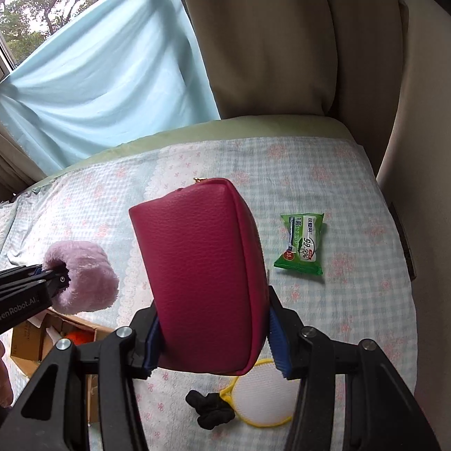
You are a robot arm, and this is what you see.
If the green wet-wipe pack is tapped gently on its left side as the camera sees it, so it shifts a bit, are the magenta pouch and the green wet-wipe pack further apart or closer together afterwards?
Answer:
Further apart.
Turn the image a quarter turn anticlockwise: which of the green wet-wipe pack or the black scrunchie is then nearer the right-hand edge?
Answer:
The black scrunchie.
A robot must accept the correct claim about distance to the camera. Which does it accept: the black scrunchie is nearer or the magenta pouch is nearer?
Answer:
The magenta pouch is nearer.
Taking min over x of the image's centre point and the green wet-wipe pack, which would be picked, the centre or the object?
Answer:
The centre.
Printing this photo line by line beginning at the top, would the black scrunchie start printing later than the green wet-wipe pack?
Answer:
Yes.
